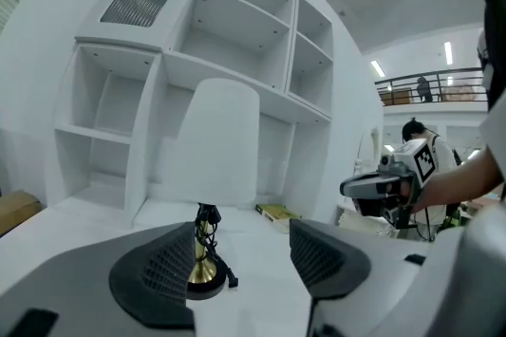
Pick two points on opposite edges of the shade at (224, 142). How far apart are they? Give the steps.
Actual size ≈ 11.5 cm
Endpoints: (178, 134), (257, 149)
Size in the image = √((257 − 178)² + (149 − 134)²) = 80 px
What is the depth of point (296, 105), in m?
0.52
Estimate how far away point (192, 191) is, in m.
0.17
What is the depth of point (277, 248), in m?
0.41
